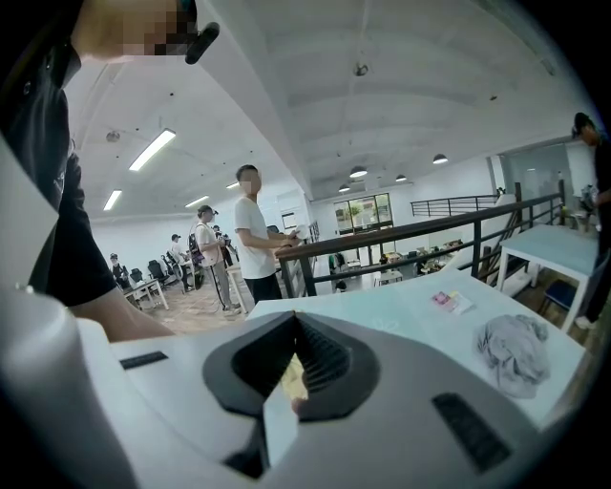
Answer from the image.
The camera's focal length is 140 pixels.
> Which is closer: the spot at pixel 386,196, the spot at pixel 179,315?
spot at pixel 179,315
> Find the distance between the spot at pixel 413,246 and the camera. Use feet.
21.0
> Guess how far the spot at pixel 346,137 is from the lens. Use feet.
12.0
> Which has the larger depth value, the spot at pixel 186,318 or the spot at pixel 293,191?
spot at pixel 293,191
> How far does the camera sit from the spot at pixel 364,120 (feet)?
9.6
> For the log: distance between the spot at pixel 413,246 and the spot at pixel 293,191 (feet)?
22.1
